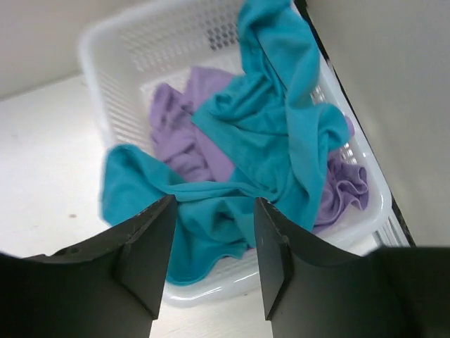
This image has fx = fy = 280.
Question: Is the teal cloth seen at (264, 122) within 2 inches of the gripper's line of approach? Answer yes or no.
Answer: no

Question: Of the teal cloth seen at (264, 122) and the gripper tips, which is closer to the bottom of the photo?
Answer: The gripper tips are closer to the bottom edge than the teal cloth seen at (264, 122).

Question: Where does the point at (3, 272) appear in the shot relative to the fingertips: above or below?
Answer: The point at (3, 272) appears below the fingertips in the shot.

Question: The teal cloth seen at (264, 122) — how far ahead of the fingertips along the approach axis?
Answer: 7.1 inches in the pointing direction.

